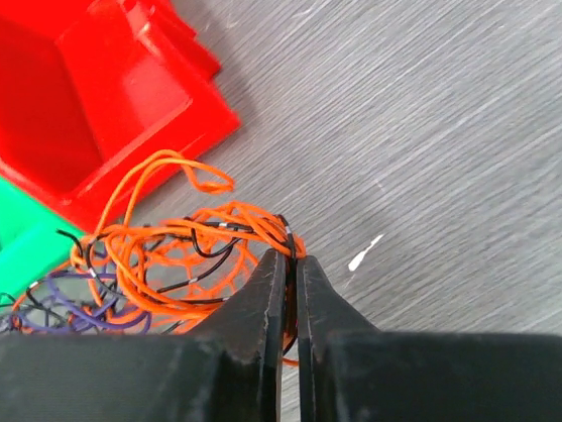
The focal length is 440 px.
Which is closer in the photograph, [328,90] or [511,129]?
[511,129]

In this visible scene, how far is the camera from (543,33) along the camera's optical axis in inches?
8.01

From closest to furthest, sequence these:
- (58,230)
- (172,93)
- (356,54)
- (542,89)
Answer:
(542,89)
(356,54)
(58,230)
(172,93)

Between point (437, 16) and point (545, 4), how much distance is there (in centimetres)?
5.0

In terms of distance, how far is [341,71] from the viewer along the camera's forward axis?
0.24 metres

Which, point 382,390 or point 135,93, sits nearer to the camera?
point 382,390

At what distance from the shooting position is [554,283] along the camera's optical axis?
0.631ft

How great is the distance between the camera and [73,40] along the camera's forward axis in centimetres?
33.3

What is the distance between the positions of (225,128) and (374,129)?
0.08 m

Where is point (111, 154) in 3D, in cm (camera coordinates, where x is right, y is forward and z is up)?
(-11.7, 30.8, 3.9)

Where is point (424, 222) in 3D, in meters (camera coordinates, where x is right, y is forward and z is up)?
(0.073, 0.219, -0.006)

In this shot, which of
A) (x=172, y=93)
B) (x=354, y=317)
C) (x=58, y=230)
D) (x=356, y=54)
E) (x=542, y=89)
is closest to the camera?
(x=354, y=317)

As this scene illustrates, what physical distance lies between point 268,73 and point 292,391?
185mm

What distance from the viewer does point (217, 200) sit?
27.2cm

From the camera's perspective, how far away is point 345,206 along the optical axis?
0.778 ft

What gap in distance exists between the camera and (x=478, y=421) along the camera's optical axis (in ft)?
0.10

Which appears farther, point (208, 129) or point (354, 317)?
point (208, 129)

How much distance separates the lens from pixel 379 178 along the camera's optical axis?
231 millimetres

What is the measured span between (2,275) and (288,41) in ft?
0.77

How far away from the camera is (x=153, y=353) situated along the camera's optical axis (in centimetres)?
3.4

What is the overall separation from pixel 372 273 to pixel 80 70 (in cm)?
25.9

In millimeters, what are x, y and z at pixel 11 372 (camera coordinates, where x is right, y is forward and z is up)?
(-20, 33, -12)

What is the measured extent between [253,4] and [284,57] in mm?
43
